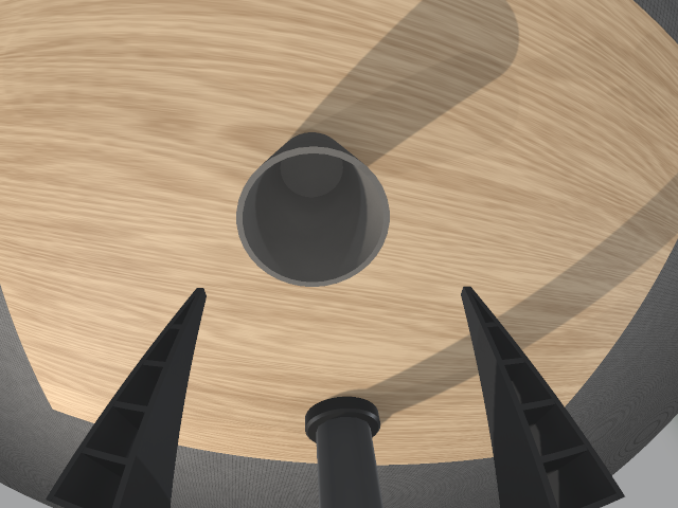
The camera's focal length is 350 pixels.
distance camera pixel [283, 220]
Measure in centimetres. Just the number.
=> 21.5
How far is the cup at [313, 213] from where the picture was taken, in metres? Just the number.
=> 0.236
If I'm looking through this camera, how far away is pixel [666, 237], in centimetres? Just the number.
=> 31.1
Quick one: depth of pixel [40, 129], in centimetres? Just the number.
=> 20.5
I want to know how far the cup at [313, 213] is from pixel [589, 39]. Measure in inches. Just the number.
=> 10.7
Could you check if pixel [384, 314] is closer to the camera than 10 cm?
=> no
